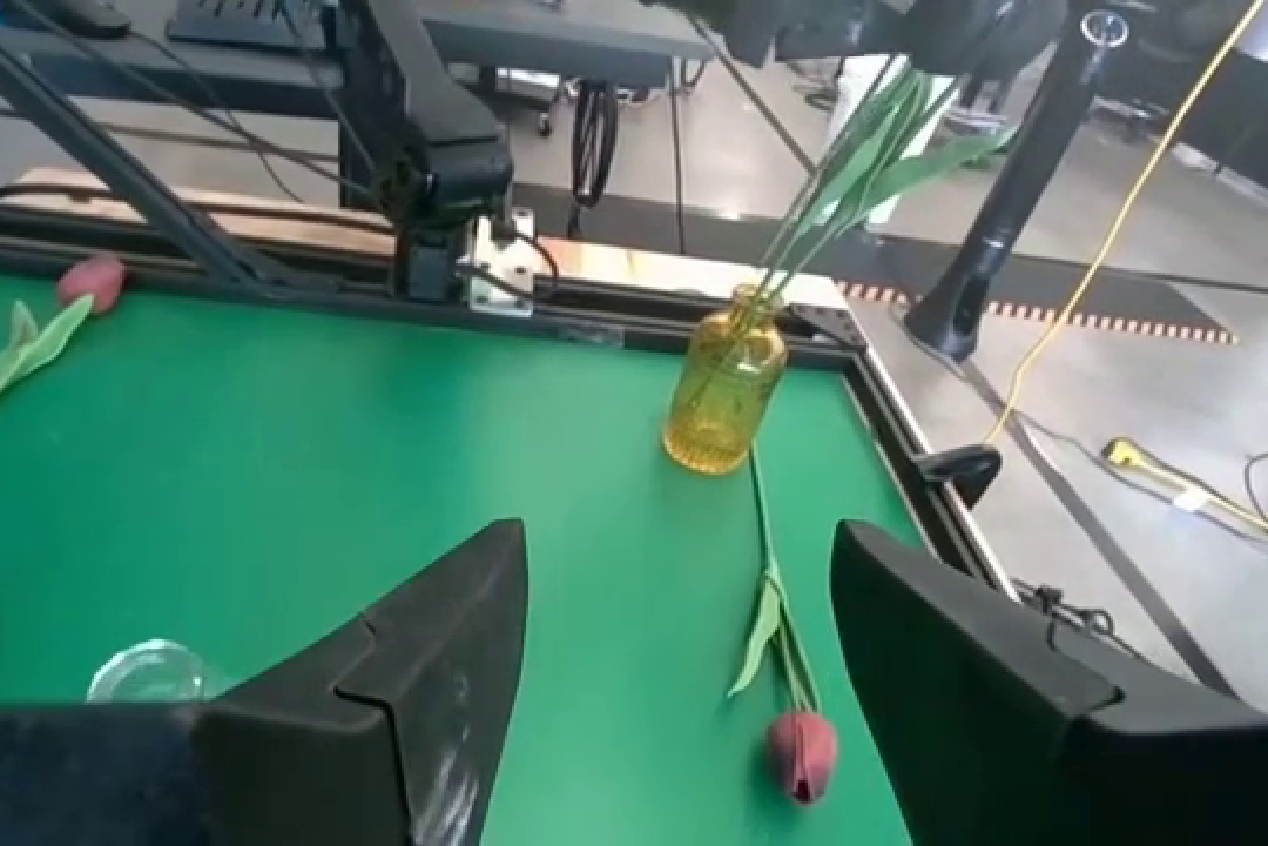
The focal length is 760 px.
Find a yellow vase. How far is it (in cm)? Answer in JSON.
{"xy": [738, 356], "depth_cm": 48.8}
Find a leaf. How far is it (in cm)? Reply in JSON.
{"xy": [766, 623], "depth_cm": 42.0}
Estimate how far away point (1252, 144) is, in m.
4.418
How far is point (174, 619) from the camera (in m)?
0.369
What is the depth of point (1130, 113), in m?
4.729
